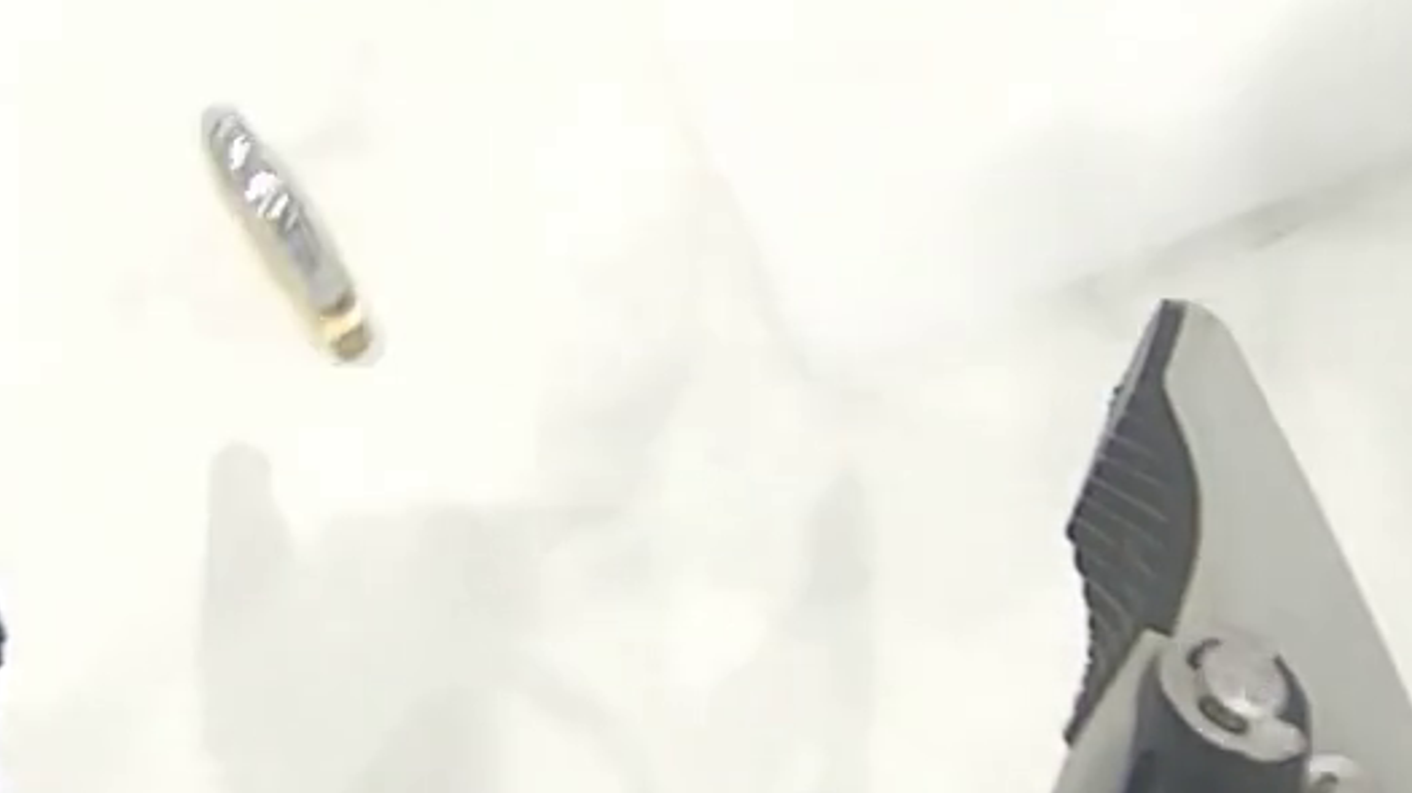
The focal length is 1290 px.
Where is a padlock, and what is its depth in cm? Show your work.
Location: (283, 237)
Edge pixels: (212, 109), (361, 358)
Size in pixels = sqrt((361 - 212)**2 + (358 - 109)**2) = 290 px
True size ~ 5.5 cm
Distance from the camera = focal length * true size / size in pixels = 1290 * 5.5 / 290 = 24.5 cm
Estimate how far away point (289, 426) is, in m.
0.246
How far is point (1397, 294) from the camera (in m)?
0.270
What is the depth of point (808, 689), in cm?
24.6
